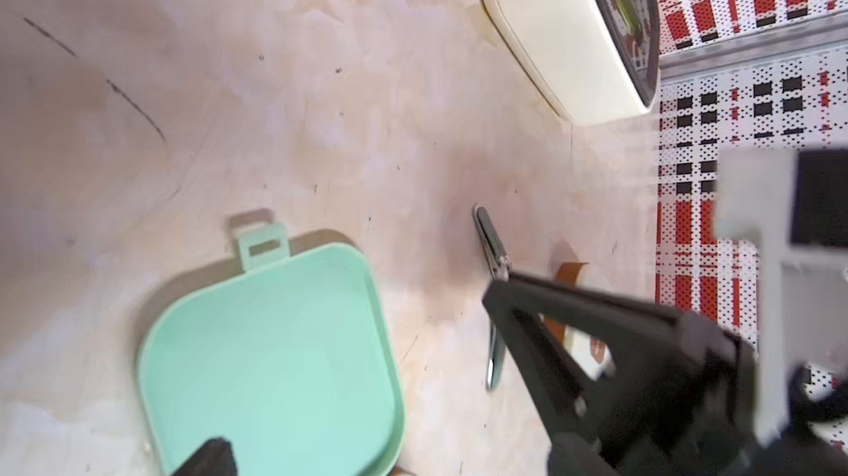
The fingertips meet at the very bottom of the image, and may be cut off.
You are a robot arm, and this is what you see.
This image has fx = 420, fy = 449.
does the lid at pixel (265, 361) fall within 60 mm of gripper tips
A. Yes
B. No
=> B.
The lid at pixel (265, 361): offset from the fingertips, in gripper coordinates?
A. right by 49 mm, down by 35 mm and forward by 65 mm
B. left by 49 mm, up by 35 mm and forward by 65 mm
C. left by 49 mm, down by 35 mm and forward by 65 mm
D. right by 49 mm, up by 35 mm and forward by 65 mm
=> C.
